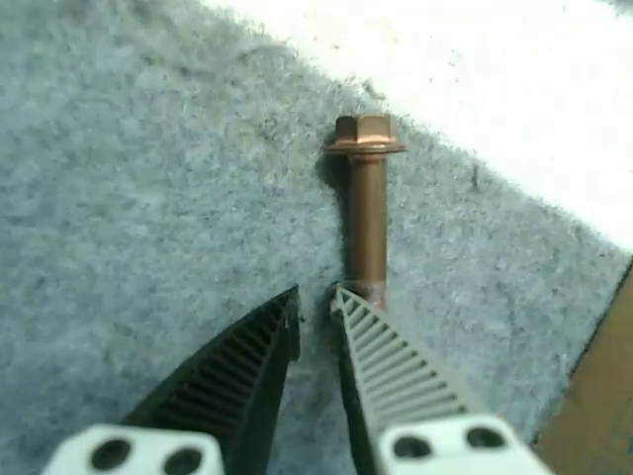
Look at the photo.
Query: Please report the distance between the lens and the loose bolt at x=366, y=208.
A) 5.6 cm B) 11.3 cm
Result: B)
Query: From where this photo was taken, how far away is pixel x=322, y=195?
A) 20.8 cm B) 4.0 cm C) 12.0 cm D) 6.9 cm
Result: C)
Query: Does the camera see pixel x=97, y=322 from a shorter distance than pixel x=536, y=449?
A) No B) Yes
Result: B)
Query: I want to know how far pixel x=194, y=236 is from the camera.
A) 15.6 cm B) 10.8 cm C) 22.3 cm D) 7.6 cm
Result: B)
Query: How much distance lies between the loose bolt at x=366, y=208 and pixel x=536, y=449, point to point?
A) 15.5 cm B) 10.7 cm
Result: B)
